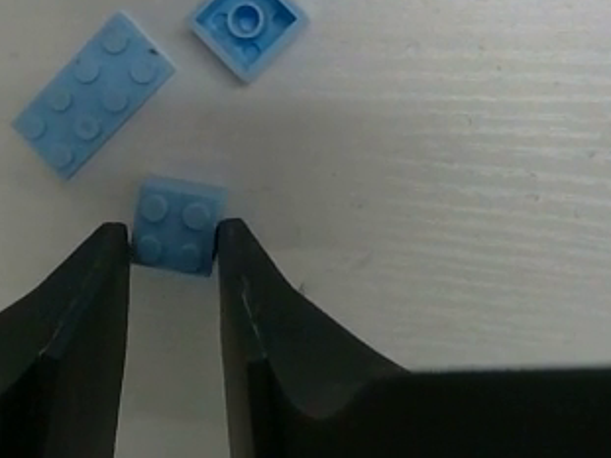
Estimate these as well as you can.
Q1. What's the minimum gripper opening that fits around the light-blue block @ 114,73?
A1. Best guess: 1.6 centimetres.

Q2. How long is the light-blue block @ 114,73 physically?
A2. 3.2 centimetres, roughly.

